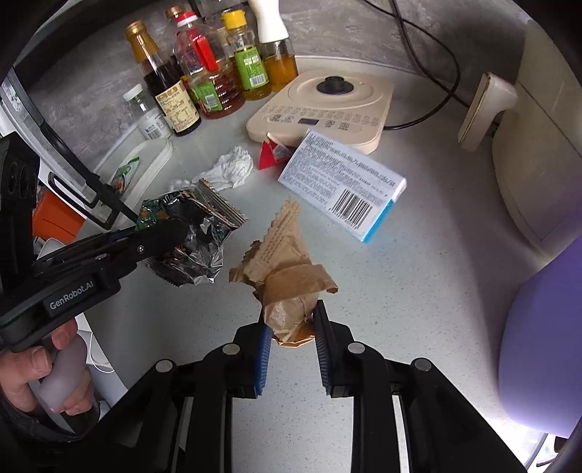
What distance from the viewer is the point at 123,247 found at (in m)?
0.087

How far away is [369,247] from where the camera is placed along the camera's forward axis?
18.4cm

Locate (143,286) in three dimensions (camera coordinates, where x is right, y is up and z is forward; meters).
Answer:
(-0.168, -0.042, 0.213)

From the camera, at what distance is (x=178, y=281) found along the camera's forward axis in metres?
0.137

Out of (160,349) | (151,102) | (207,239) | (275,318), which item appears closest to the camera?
(275,318)

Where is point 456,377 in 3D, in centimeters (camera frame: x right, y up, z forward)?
(13.4, -10.3, 12.1)

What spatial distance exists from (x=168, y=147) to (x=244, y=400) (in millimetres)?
362

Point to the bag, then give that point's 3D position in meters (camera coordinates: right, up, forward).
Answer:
[192,233], at (-0.062, 0.010, 0.131)

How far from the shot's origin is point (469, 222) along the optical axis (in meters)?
0.173

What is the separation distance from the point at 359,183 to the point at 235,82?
301 millimetres

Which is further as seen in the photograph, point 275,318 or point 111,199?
point 111,199

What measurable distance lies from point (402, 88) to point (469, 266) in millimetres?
302

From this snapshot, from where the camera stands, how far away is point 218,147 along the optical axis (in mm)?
288

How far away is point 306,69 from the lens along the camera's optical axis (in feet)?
1.056

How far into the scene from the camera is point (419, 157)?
21.6cm

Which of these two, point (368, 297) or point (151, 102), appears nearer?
point (368, 297)

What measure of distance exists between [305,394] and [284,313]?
0.290 feet

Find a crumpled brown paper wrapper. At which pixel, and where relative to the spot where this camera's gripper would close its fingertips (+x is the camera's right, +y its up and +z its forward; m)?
(287,276), offset (-0.003, 0.023, -0.014)

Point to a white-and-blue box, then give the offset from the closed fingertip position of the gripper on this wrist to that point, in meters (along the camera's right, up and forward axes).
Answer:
(342,181), offset (0.041, 0.093, 0.048)

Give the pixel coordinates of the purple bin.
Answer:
(546, 345)

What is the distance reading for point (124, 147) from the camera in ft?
1.022
